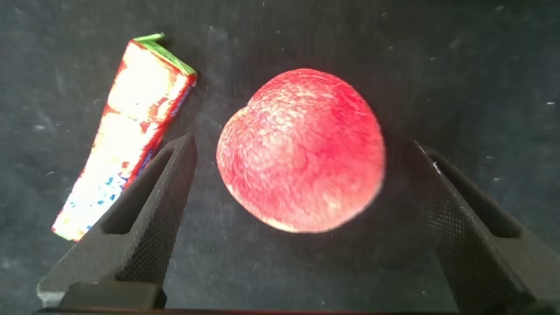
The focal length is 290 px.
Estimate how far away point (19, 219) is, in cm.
18.4
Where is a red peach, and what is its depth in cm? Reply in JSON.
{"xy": [301, 150], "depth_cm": 9.1}
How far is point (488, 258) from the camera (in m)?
0.074
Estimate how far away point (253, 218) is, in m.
0.177
